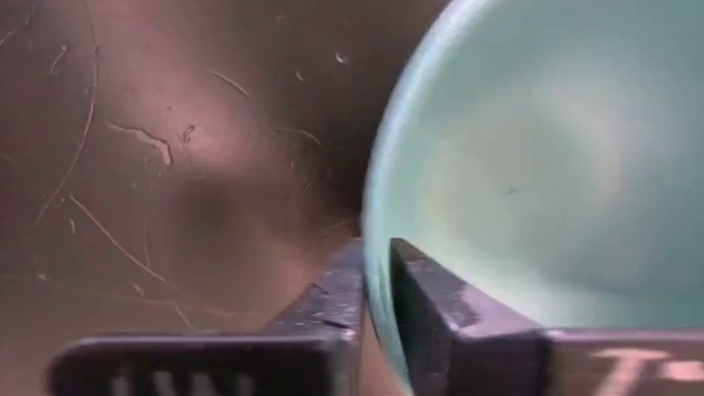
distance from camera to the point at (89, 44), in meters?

0.135

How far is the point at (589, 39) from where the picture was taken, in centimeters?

12.5

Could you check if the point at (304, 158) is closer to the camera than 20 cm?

Yes

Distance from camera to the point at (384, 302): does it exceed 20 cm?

No

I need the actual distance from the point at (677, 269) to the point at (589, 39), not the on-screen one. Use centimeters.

9.8

